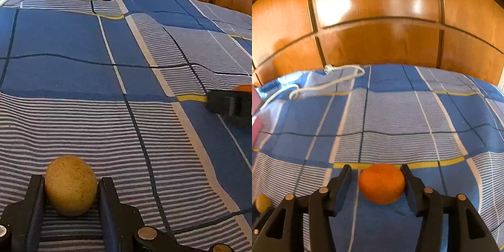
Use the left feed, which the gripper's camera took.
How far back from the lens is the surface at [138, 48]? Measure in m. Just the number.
0.256
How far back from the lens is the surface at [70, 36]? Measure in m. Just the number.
0.237
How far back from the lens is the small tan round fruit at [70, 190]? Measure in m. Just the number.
0.103
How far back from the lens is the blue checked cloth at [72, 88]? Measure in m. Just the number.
0.185
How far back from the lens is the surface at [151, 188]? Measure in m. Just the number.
0.135
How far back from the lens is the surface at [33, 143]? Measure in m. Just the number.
0.138
